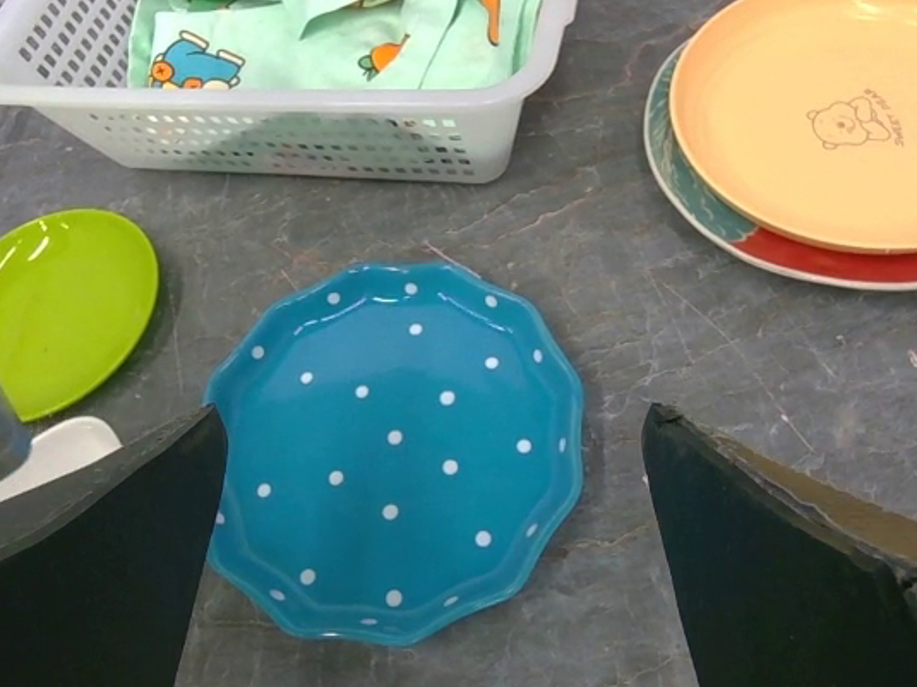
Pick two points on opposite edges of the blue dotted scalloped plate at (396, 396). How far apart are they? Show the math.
Real size ≈ 19.3 cm
Edge pixels: (394, 266), (394, 645)
Apparent size = 645 − 266 = 379 px
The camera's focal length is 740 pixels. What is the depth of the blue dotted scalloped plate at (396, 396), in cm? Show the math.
Depth = focal length × real size / apparent size = 740 × 19.3 / 379 = 37.7 cm
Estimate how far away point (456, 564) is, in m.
0.34
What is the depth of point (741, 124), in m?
0.42
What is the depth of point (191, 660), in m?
0.35
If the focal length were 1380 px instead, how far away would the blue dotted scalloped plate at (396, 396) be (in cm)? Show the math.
Depth = focal length × real size / apparent size = 1380 × 19.3 / 379 = 70.3 cm
